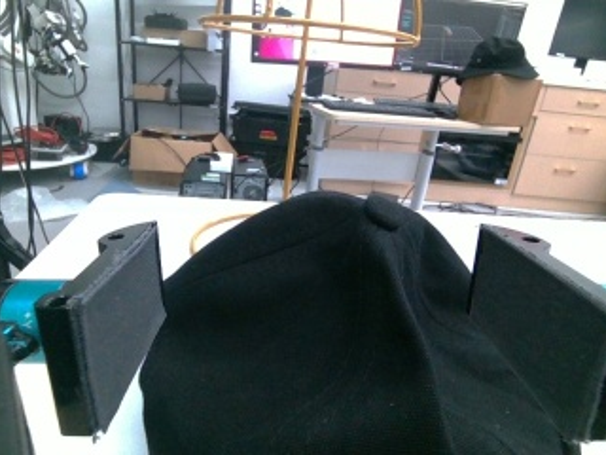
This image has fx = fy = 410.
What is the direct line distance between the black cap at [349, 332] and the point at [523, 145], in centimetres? Looks like 307.3 centimetres.
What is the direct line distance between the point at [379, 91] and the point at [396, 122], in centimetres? Looks like 119.2 centimetres.
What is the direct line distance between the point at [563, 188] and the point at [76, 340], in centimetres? Looks like 336.2 centimetres.
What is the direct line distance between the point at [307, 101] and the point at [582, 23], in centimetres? Looks like 233.9 centimetres.
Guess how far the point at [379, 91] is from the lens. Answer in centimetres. That's 258.3 centimetres.
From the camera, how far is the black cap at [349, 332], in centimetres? It's roughly 14.5 centimetres from the lens.
